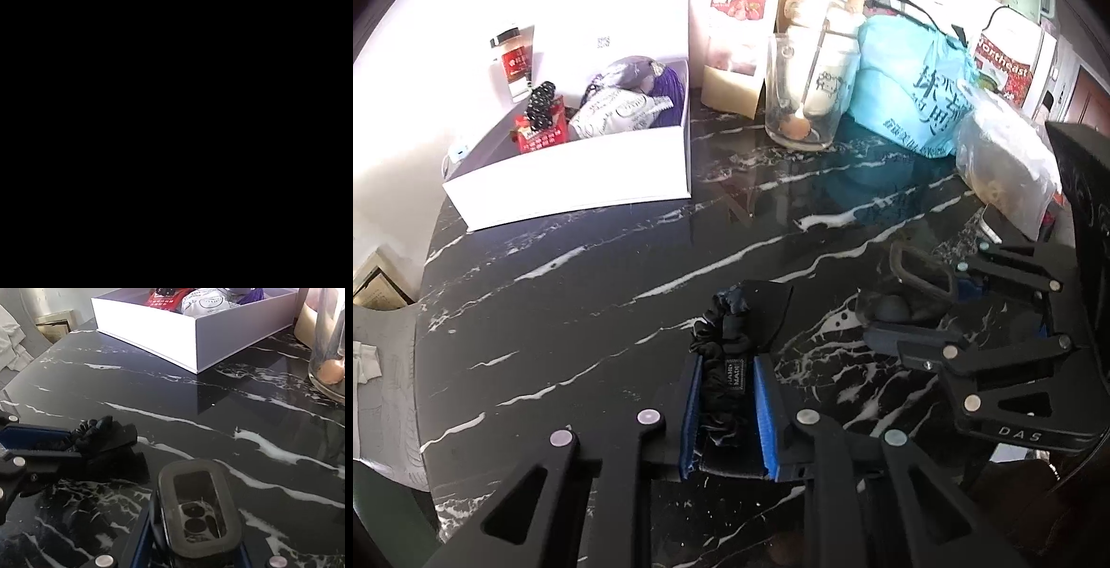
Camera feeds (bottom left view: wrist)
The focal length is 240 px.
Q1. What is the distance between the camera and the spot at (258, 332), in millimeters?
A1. 265

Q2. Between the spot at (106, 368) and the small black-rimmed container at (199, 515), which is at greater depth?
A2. spot at (106, 368)

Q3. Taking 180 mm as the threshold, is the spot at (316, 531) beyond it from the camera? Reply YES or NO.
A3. NO.

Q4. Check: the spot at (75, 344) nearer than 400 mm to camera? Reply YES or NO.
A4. YES.

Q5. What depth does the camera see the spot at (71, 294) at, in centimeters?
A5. 78.6

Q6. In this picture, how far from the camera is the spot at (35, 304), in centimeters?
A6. 88.9

